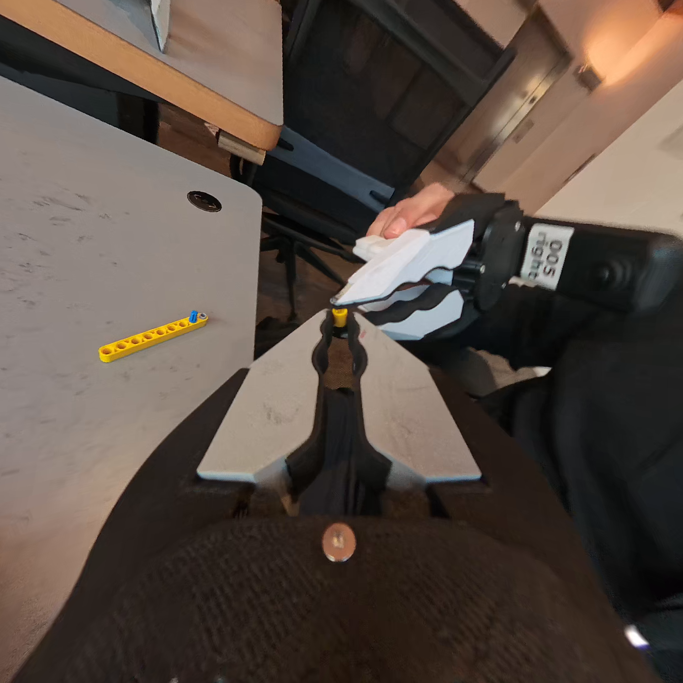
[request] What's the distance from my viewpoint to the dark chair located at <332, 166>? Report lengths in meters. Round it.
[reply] I'd estimate 0.85 m.
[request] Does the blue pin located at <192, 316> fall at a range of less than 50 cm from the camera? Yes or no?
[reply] yes
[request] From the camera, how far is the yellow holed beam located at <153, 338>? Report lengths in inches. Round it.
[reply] Approximately 8 in.
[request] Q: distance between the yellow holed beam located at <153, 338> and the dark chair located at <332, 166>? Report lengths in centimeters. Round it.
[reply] Looks like 85 cm.
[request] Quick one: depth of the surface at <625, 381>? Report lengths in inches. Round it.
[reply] Its depth is about 9 in.
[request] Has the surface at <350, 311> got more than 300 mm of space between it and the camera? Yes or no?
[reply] no
